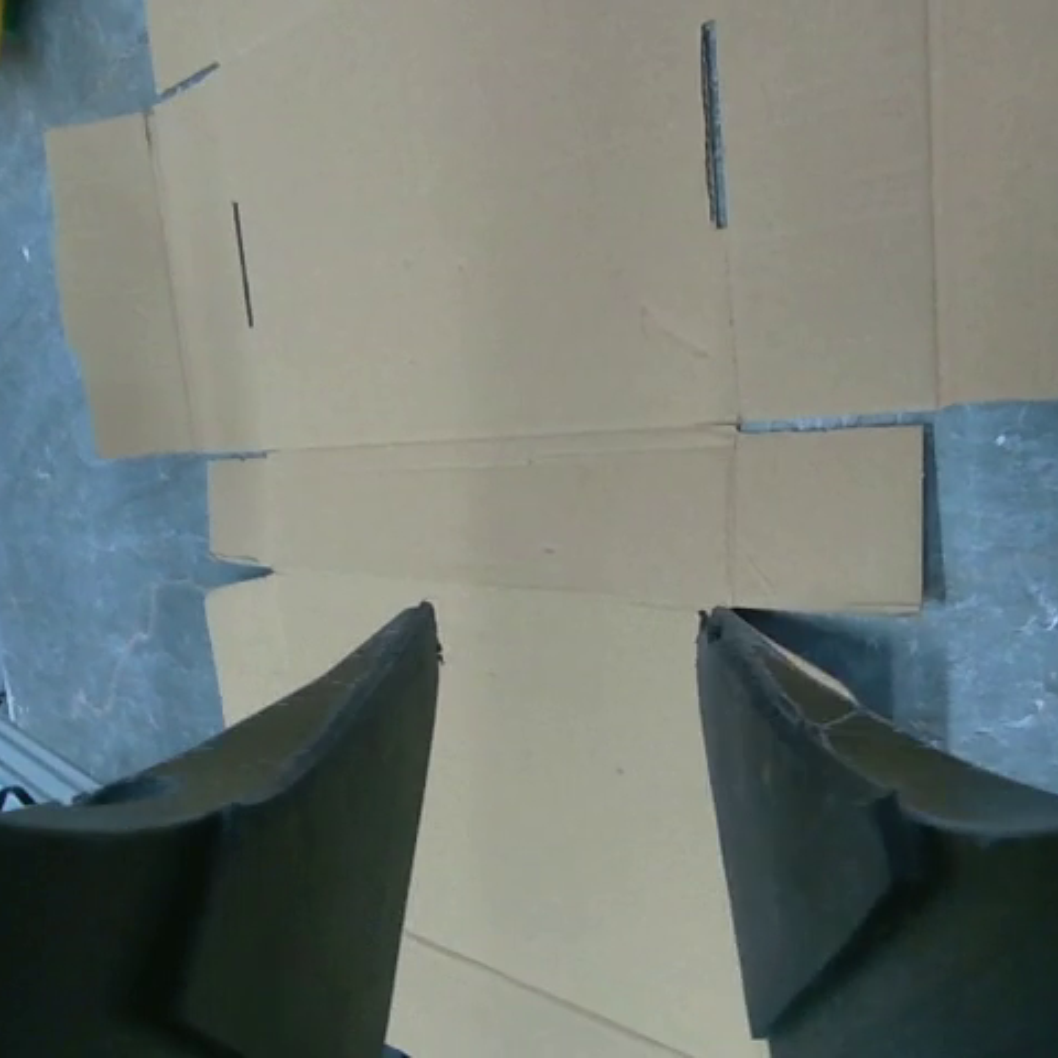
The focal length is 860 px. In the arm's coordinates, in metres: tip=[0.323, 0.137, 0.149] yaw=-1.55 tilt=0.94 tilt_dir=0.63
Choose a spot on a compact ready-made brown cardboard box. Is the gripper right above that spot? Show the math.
Compact ready-made brown cardboard box: pixel (479, 263)
Where the gripper would land: (845, 530)
Error right in the image ≈ -0.144 m
Error up in the image ≈ 0.088 m
Image right, in the arm's axes = (cos(yaw), sin(yaw)) = (cos(-1.55), sin(-1.55)) = (0.021, -1.000)
Image up, in the arm's axes = (-sin(yaw), cos(yaw)) = (1.000, 0.021)
Move = error right * image right + error up * image up = -0.144 * (0.021, -1.000) + 0.088 * (1.000, 0.021) = (0.085, 0.146) m
New position = tip + move = (0.323, 0.137) + (0.085, 0.146) = (0.408, 0.283) m
Distance to move = sqrt(0.085^2 + 0.146^2) = 0.169 m
Lined up (within 0.02 m)? 0.169 >= 0.02, so no
